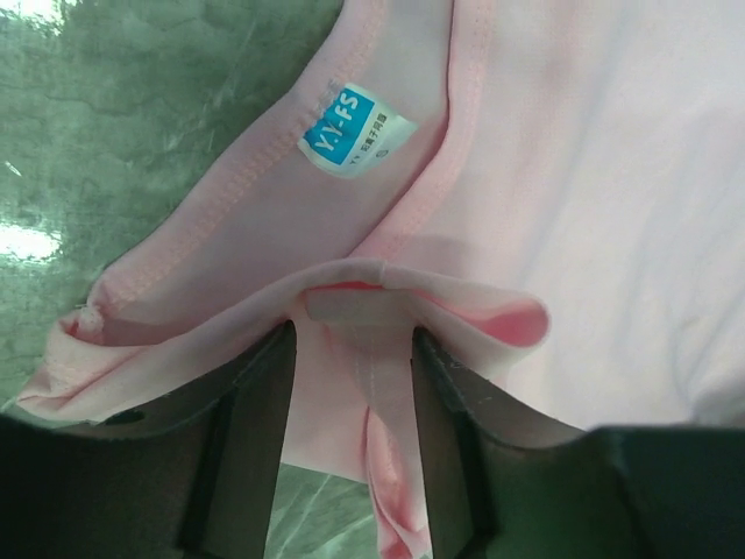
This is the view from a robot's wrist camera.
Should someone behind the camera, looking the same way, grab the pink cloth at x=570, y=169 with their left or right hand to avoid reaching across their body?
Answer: right
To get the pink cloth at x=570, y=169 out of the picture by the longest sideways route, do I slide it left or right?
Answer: left
